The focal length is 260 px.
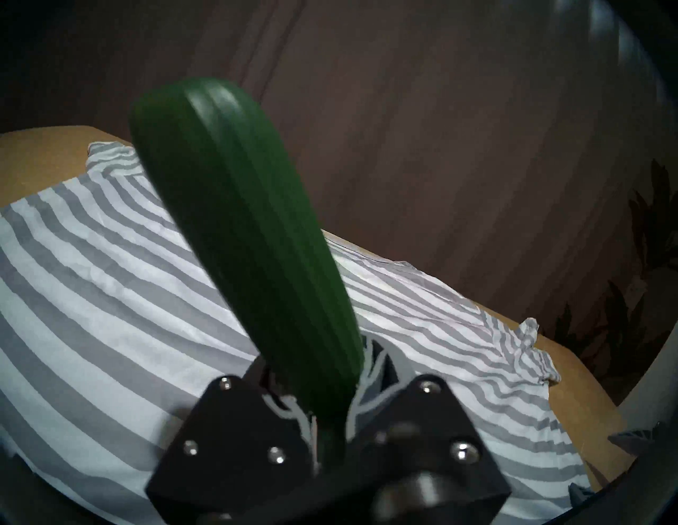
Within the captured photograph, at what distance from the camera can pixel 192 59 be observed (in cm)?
83.4

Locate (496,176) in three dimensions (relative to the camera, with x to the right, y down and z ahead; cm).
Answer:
(61.8, -32.4, 92.1)

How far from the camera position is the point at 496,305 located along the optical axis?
1.11 meters

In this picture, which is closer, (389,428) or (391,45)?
(389,428)

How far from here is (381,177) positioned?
986 mm

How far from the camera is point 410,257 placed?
42.97 inches

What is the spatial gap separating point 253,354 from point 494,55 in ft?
3.93

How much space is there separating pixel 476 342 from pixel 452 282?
0.86m

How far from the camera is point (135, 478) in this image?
73mm

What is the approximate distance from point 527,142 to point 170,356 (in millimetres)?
1200

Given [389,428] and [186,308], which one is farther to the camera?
[186,308]

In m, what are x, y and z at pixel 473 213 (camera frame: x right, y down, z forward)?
(0.549, -0.189, 0.985)

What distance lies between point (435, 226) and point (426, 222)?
0.04 metres

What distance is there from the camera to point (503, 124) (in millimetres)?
852

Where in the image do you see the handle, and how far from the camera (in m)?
(237,237), 0.057 m

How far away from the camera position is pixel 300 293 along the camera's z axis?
6.6 centimetres

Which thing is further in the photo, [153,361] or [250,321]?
[153,361]

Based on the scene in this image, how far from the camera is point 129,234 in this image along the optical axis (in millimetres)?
200
